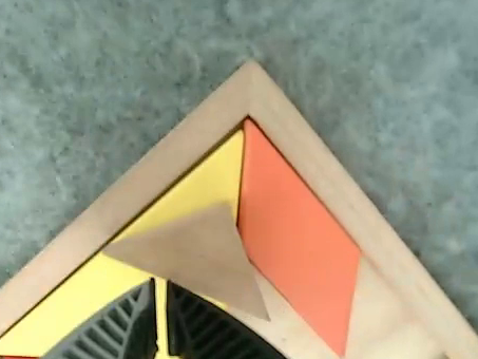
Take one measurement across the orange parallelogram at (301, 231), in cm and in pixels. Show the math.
Real size ≈ 2.3 cm
Opposite edges: (257, 269), (326, 211)
Size in pixels = sqrt((326 - 257)^2 + (269 - 211)^2) = 90 px
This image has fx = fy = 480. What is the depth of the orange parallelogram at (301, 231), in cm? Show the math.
Depth = focal length * real size / size in pixels = 480 * 2.3 / 90 = 12.3 cm
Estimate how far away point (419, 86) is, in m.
0.123
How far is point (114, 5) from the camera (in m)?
0.116
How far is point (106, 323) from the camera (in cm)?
10.5
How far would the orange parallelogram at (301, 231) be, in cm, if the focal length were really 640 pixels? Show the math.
Depth = focal length * real size / size in pixels = 640 * 2.3 / 90 = 16.4 cm
